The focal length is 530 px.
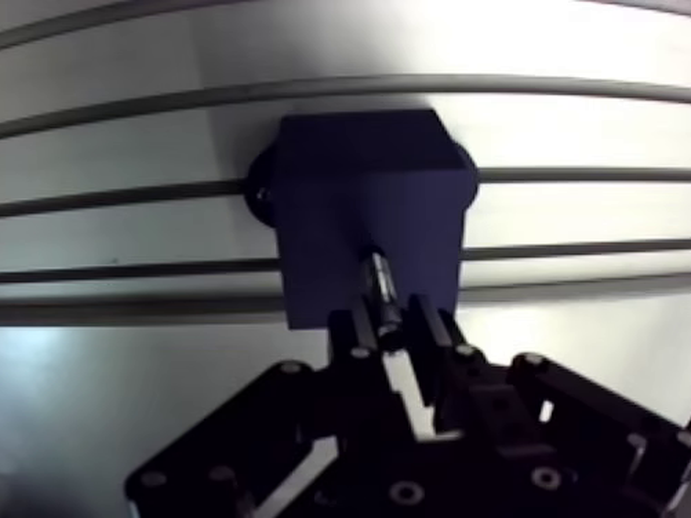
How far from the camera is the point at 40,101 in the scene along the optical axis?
0.759ft

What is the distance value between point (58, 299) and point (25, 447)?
19.2 cm

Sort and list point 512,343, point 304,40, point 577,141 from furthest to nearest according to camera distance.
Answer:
1. point 512,343
2. point 577,141
3. point 304,40

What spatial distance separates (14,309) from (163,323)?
0.376ft

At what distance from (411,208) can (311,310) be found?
6.2cm

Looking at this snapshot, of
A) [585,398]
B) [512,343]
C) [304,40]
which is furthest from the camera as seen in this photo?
[512,343]

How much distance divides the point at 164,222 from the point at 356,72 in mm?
131

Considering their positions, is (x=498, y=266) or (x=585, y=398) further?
(x=498, y=266)

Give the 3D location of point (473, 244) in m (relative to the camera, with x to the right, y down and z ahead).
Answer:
(0.072, -0.008, 0.293)

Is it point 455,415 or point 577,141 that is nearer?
point 455,415

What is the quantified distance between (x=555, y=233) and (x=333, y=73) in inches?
6.12

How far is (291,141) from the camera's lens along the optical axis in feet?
0.717

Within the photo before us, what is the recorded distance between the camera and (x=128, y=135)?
0.247 meters

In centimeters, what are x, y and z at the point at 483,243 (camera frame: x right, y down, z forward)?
(7.8, -0.9, 29.3)

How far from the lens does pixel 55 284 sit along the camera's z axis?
0.986 ft

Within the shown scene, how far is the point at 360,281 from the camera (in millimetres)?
217

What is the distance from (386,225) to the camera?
0.204 meters

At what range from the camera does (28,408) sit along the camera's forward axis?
0.357 m

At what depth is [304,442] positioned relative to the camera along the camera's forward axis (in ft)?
0.432

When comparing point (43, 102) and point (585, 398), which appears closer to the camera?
point (585, 398)

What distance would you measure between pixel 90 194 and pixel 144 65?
0.284 feet

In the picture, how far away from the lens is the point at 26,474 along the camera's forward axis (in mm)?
418

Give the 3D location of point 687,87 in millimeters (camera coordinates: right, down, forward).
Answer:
(193, -95, 240)
